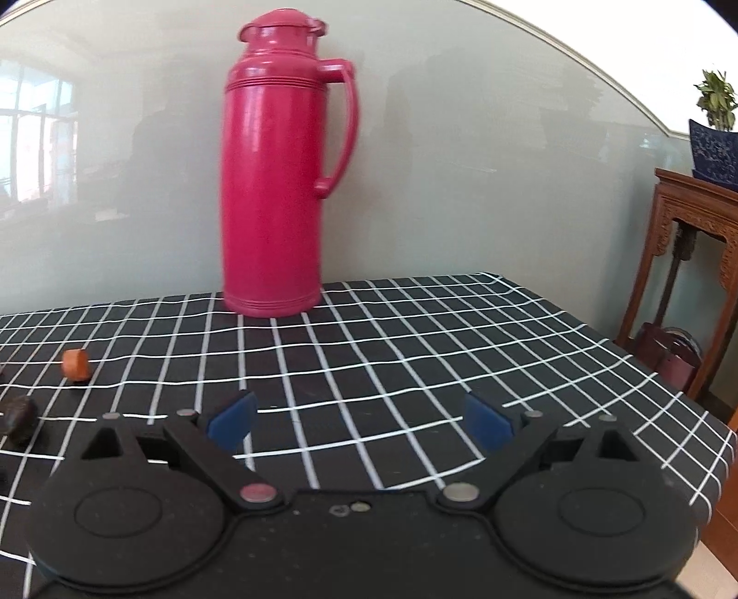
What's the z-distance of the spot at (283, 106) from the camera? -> The z-distance from the camera to the spot at (283, 106) is 318 millimeters.
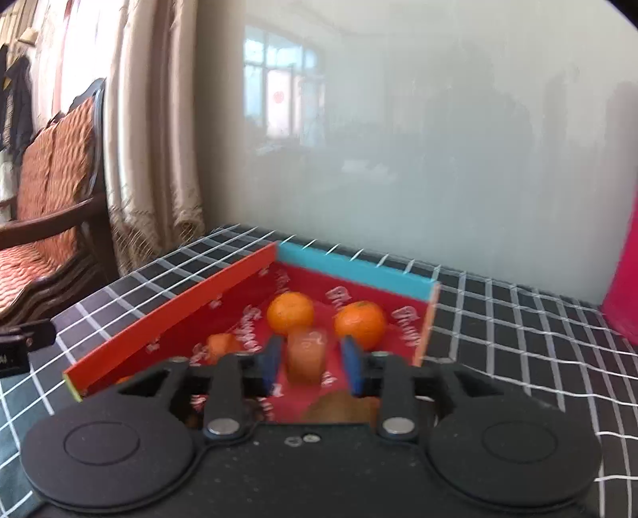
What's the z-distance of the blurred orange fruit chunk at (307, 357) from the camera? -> The z-distance from the camera to the blurred orange fruit chunk at (307, 357) is 119 millimeters.
